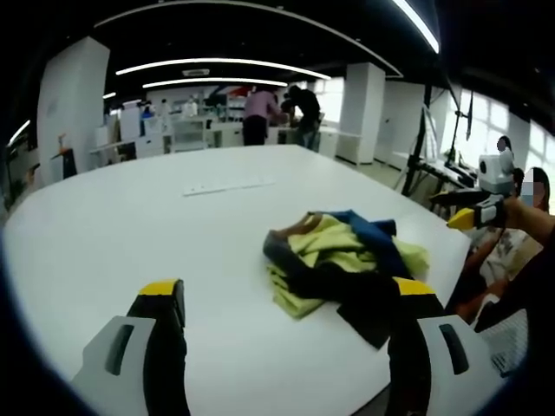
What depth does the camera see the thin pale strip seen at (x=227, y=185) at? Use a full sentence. The range from the camera to the thin pale strip seen at (x=227, y=185) is 1.8 feet.
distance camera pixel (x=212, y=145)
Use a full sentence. Measured from the camera, pixel (x=212, y=145) is 7.3 feet away.
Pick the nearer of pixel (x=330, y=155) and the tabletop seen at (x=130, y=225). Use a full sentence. For pixel (x=330, y=155) versus the tabletop seen at (x=130, y=225), closer to the camera is the tabletop seen at (x=130, y=225).
